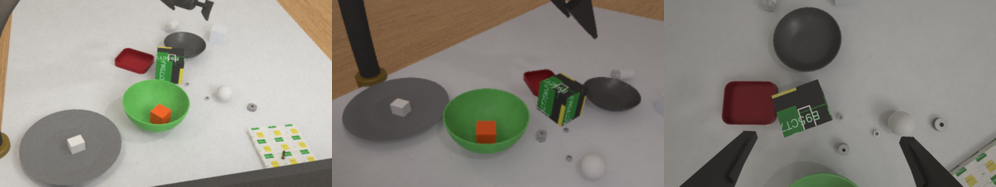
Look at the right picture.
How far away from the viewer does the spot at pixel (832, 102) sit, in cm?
It's about 36.8 centimetres away.

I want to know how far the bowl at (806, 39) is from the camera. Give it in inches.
The depth is 15.2 inches.

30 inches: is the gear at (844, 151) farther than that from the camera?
no

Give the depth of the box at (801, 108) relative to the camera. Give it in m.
0.279 metres.

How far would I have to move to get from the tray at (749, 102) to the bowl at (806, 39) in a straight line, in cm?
About 20.3 centimetres.

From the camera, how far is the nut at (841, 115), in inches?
I'd say 14.0 inches.

